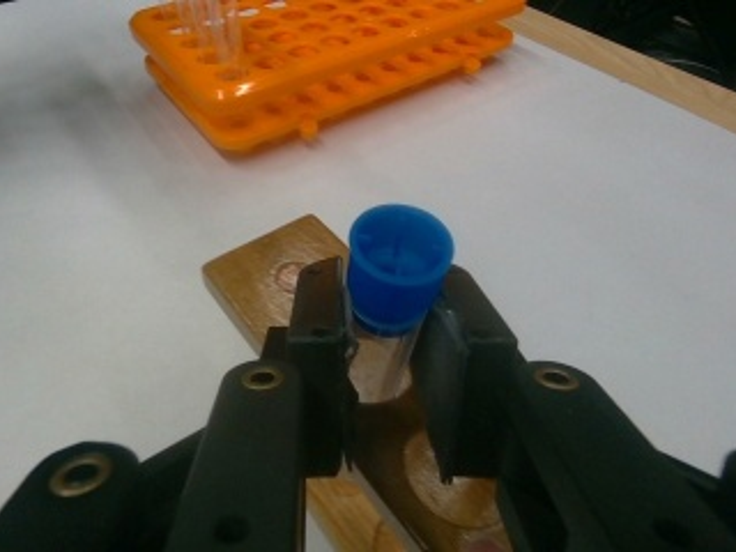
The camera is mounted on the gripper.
Prompt: Which is more close to camera, the point at (523, 334) or the point at (484, 385)? Use a full sentence.
Response: The nearer to the camera, of the point at (523, 334) and the point at (484, 385), is the point at (484, 385).

Prompt: What is the direct line distance between the point at (8, 295) and the point at (187, 265)? Roughly is fine. Use a full sentence.
Response: Measured in 3D, the distance from the point at (8, 295) to the point at (187, 265) is 8 centimetres.

Prompt: The point at (440, 378) is how far from the camera? Roughly is fine. Use a full sentence.
Response: Relative to the camera, the point at (440, 378) sits at a depth of 8 centimetres.

Prompt: Depth to the point at (532, 221), please. Roughly is fine. Use a full sentence.
Response: Looking through the camera, the point at (532, 221) is about 27 centimetres away.

Prompt: Who's farther from the camera here, the point at (8, 295) or the point at (88, 81)? Use a full sentence.
Response: Between the point at (8, 295) and the point at (88, 81), the greater distance from the camera belongs to the point at (88, 81).

Prompt: Depth of the point at (187, 265) from the viewer? Roughly is fine. Use a full sentence.
Response: The point at (187, 265) lies at roughly 23 centimetres from the camera.

